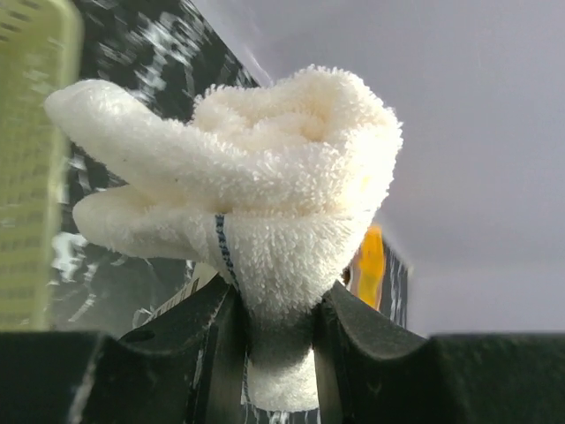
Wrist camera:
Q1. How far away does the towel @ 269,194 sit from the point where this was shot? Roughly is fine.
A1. Somewhere near 9 cm.

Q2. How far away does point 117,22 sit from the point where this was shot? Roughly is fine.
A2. Somewhere near 38 cm.

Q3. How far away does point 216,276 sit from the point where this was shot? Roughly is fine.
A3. Somewhere near 12 cm.

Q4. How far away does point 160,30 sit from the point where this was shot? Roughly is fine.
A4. Somewhere near 43 cm.

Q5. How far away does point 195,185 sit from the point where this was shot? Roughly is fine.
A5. Somewhere near 9 cm.

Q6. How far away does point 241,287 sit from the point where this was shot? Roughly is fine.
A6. Somewhere near 10 cm.

